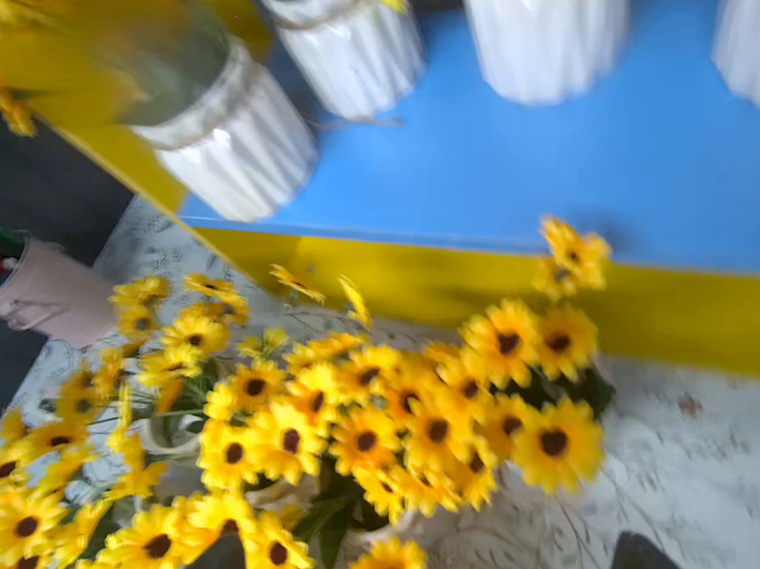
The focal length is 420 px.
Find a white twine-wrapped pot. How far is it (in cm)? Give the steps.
Position in the image: (238, 147)
Opposite edges: (186, 184), (287, 98)
Size in pixels = √((287 − 186)² + (184 − 98)²) = 133 px
Physical size ≈ 8.8 cm
Distance = focal length × physical size ÷ size in pixels = 420 × 8.8 ÷ 133 = 27.8 cm
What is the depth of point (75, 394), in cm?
31.9
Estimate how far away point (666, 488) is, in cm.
28.8
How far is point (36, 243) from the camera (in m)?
0.488
